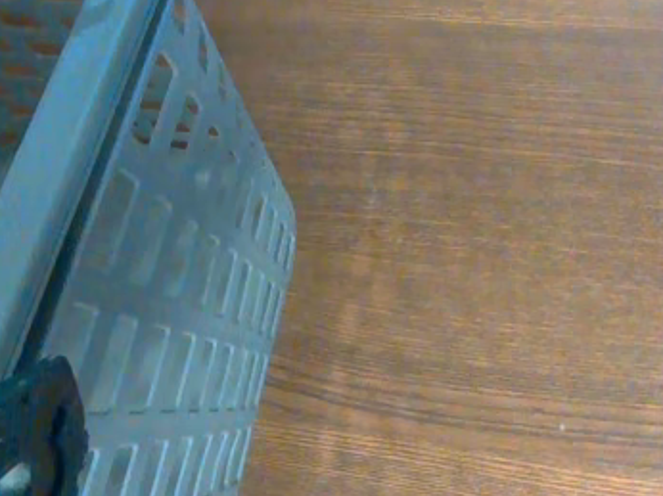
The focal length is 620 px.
- the grey basket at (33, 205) relative offset (hand frame) (centimeters; use signs: + is right and up and forward): [-7, 1, 3]
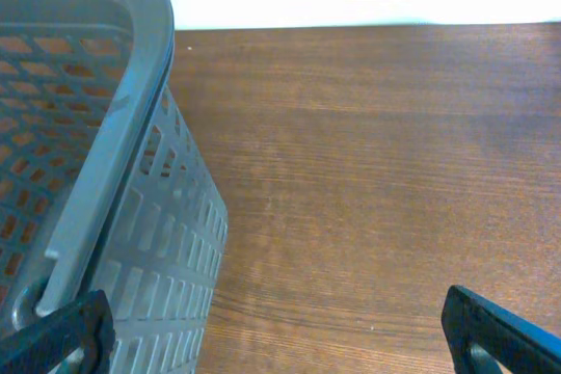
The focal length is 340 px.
- the grey basket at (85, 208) relative offset (hand frame) (centimeters; count right and up and forward as positive): [-7, 1, 3]
